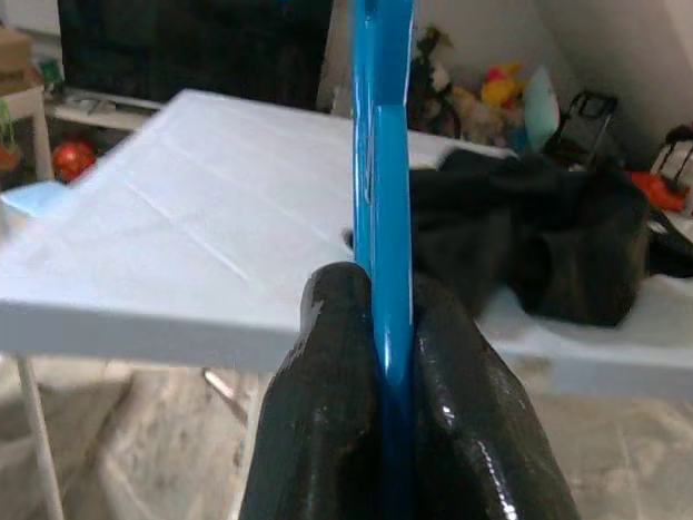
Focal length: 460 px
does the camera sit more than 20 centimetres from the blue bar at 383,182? no
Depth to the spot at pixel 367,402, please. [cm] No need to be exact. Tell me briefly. Close to 6 centimetres.
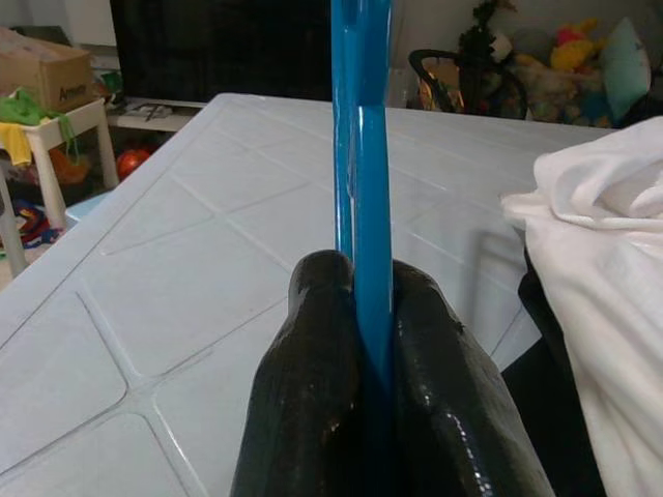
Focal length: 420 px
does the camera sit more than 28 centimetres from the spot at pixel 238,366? no
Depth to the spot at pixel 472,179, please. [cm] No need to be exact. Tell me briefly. Close to 47 centimetres.
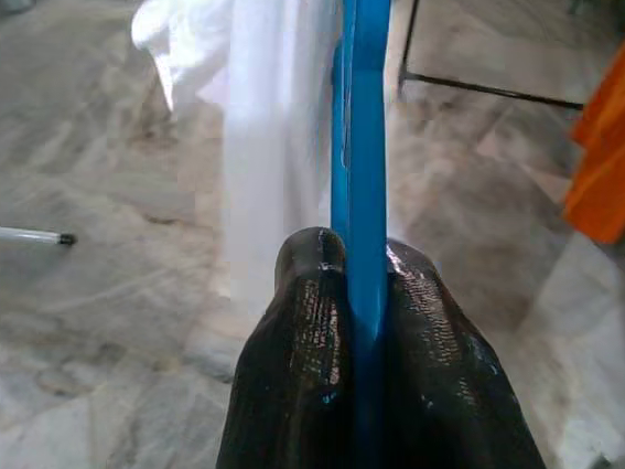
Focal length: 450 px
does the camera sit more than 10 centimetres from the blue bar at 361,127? no
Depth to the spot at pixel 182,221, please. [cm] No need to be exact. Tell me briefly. Close to 101 centimetres.
